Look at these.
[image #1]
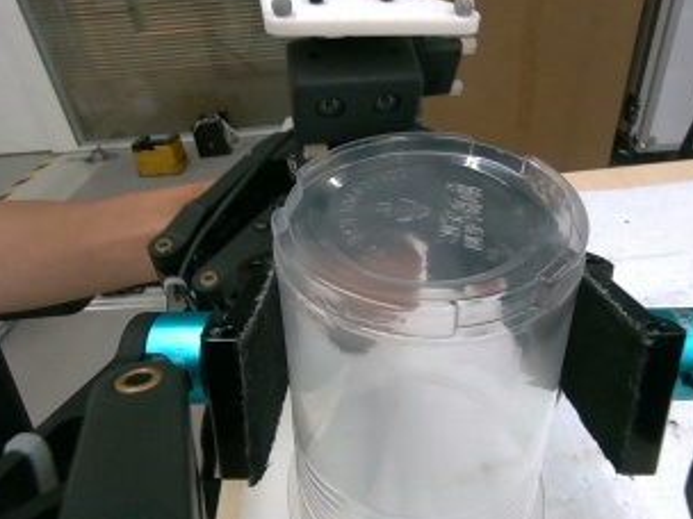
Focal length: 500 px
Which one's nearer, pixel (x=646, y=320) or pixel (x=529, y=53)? pixel (x=646, y=320)
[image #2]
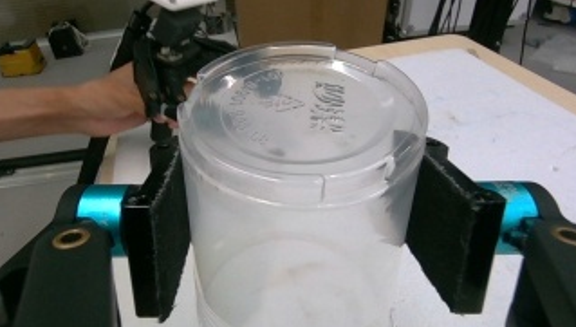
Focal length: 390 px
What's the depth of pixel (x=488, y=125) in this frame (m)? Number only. 0.446
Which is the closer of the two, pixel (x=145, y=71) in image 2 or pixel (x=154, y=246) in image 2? pixel (x=154, y=246) in image 2
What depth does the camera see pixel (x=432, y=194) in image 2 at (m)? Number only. 0.090
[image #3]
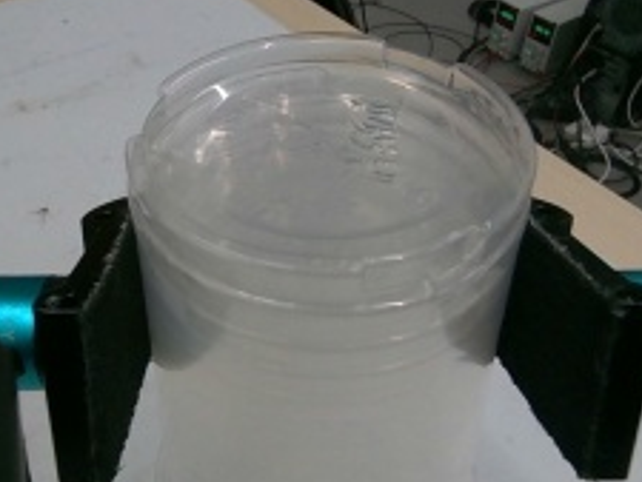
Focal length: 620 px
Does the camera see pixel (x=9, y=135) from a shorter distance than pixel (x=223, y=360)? No
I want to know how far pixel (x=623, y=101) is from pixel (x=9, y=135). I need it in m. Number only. 1.424
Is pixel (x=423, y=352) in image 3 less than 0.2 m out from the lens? Yes
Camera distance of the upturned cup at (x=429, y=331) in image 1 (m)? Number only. 0.074
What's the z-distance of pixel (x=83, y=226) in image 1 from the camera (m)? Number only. 0.353
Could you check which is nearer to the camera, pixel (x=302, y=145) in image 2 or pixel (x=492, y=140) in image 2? pixel (x=302, y=145) in image 2
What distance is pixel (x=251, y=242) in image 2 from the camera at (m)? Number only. 0.080
